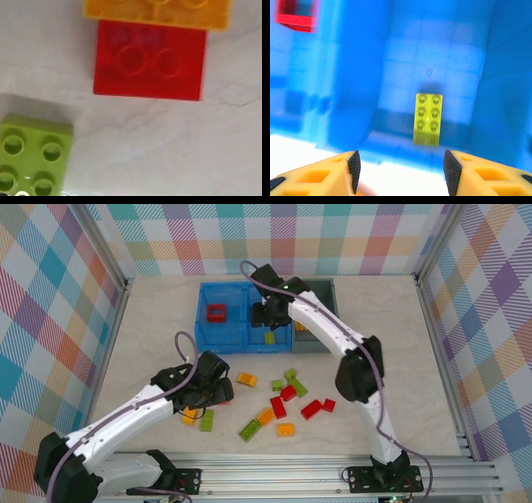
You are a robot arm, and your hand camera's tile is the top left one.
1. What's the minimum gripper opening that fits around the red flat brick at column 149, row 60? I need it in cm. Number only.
3.1
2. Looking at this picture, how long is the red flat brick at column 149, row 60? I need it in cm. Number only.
4.8
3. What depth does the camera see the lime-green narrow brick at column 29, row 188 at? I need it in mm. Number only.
175
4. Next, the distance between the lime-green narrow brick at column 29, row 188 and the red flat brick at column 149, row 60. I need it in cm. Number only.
7.5
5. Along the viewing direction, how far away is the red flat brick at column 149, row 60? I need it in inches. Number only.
7.0
